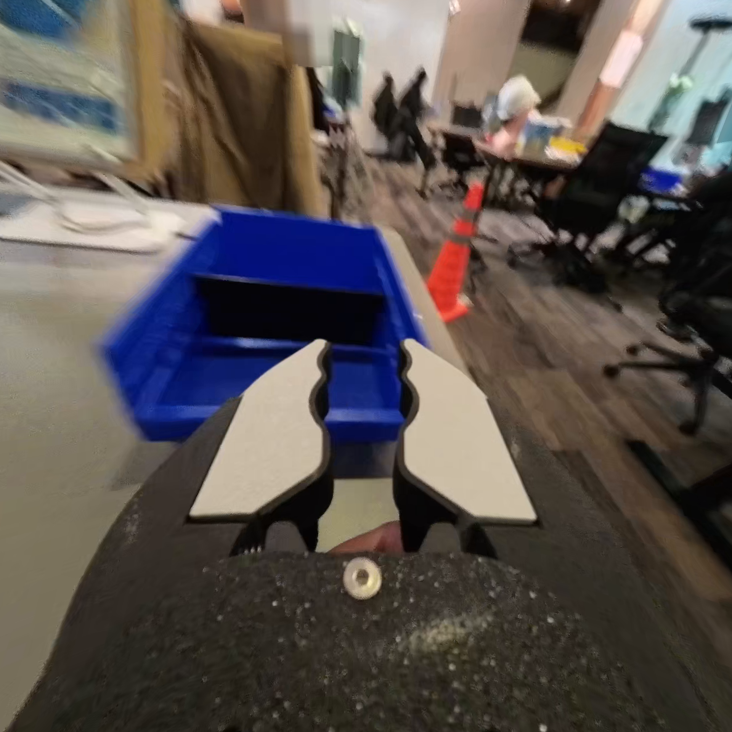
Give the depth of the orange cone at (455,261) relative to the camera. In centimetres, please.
~172.4 centimetres
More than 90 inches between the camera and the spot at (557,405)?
no
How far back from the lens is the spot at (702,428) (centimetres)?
~148.5 centimetres
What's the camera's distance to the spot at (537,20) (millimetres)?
~4968 millimetres
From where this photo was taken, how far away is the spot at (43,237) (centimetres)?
~46.0 centimetres
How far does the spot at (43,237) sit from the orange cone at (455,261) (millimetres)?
~1651 millimetres
